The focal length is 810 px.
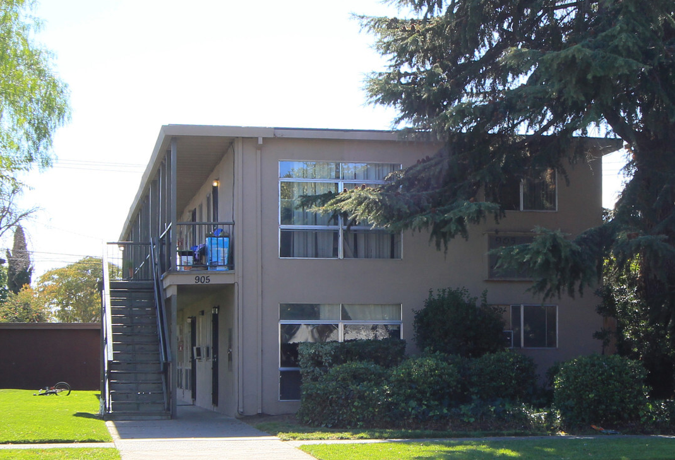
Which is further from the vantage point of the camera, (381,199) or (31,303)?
(31,303)

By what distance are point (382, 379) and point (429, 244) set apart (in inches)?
142

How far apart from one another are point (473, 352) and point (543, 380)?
239 centimetres

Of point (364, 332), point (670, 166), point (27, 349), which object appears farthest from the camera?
point (27, 349)

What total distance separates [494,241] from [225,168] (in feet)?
22.3

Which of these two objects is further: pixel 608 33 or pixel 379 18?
pixel 379 18

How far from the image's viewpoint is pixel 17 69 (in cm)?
1642

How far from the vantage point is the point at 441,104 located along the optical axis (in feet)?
56.2

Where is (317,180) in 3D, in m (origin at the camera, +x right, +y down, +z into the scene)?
(-0.46, -1.14, 18.59)

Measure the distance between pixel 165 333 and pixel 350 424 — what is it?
18.4 feet

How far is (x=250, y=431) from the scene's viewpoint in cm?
1512

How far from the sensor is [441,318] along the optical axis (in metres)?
17.7

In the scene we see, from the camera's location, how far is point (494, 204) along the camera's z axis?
617 inches

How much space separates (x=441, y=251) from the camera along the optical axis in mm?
18977

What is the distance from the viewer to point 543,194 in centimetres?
1993

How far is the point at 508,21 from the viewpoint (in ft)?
56.5

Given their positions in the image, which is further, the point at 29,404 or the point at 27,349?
the point at 27,349

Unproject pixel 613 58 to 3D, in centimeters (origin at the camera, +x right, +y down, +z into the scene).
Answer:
(462, -287, 1373)

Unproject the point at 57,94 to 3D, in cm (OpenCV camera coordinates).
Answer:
(-599, -290, 1721)

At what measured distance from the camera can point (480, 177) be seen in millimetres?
16685

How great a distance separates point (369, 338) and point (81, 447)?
7710mm

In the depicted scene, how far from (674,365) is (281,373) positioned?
325 inches

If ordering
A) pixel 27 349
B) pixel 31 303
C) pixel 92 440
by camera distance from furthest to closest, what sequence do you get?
pixel 31 303 > pixel 27 349 > pixel 92 440
